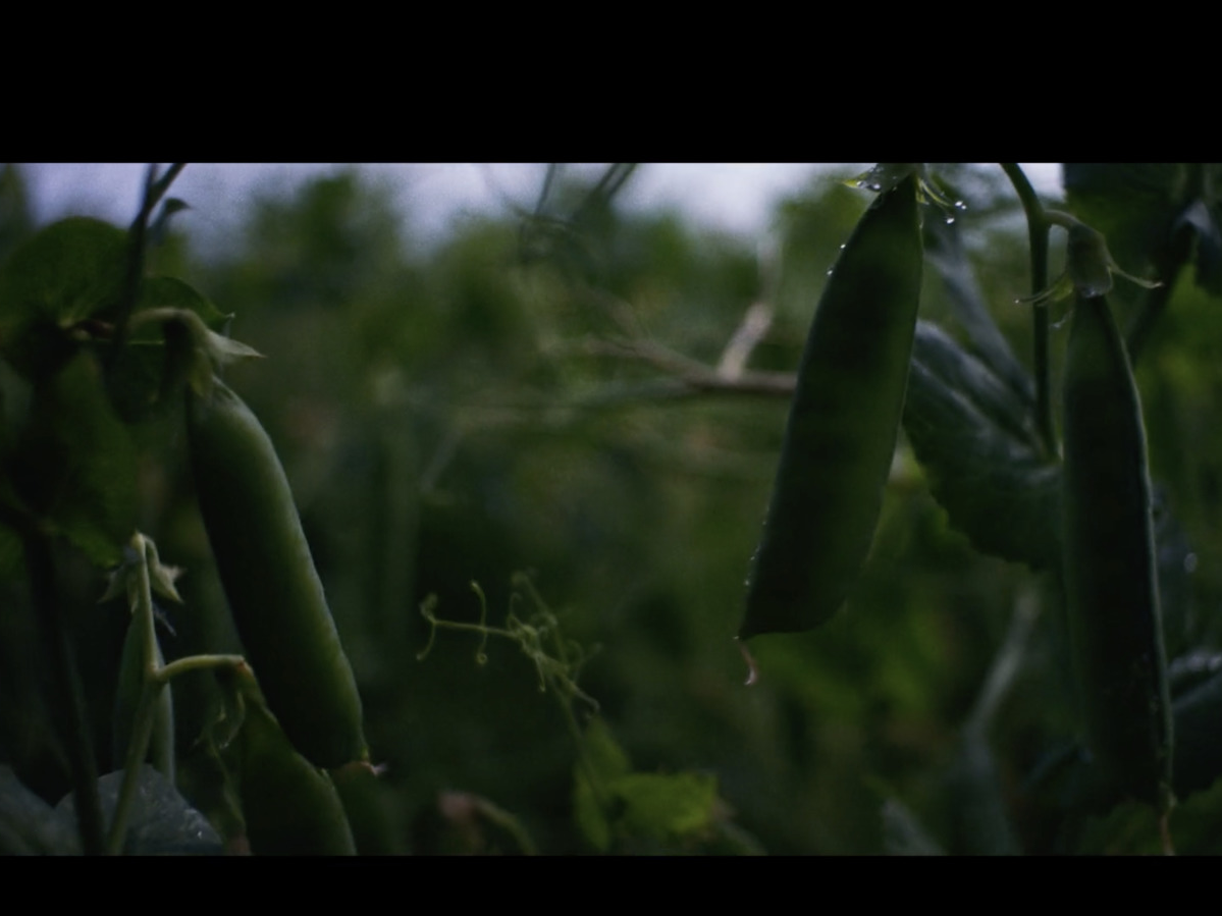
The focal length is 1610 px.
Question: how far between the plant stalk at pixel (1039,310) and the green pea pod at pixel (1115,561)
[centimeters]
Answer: Around 4.7 centimetres.

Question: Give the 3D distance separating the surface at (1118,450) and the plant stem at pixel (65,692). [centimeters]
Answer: Around 16.0 centimetres.

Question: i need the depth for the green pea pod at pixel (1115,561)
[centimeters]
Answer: Around 23.8 centimetres.

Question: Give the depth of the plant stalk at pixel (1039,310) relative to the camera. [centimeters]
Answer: Around 26.3 centimetres.

